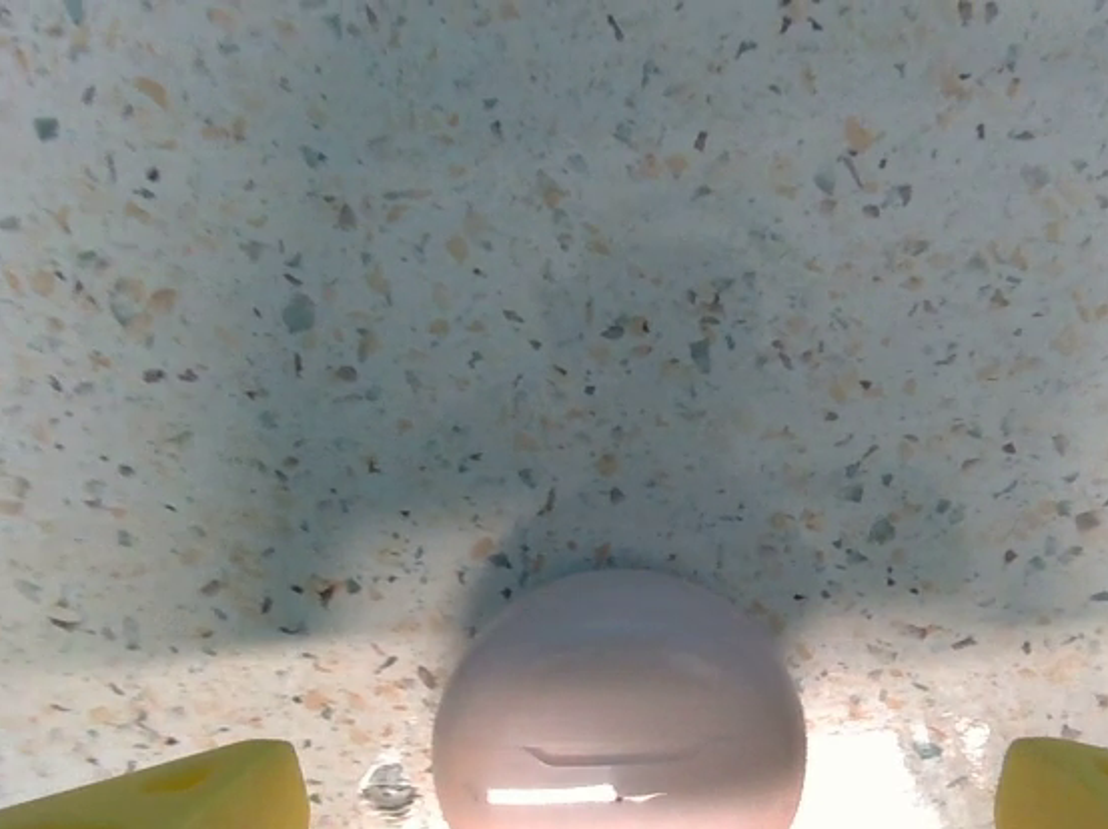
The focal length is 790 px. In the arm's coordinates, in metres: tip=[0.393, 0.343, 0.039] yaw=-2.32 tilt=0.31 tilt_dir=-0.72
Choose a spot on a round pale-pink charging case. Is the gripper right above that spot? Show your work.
Round pale-pink charging case: at (620, 751)
Going straight down, the gripper lands at: (649, 753)
Error right in the image ~ -0.004 m
Error up in the image ~ 0.001 m
Image right, in the arm's axes = (cos(yaw), sin(yaw)) = (cos(-2.32), sin(-2.32)) = (-0.681, -0.732)
Image up, in the arm's axes = (-sin(yaw), cos(yaw)) = (0.732, -0.681)
Move = error right * image right + error up * image up = -0.004 * (-0.681, -0.732) + 0.001 * (0.732, -0.681) = (0.003, 0.002) m
Goal = tip + move = (0.393, 0.343) + (0.003, 0.002) = (0.396, 0.345) m
Distance to move = sqrt(0.003**2 + 0.002**2) = 0.004 m
Lined up (within 0.02 m)? 0.004 < 0.02, so yes
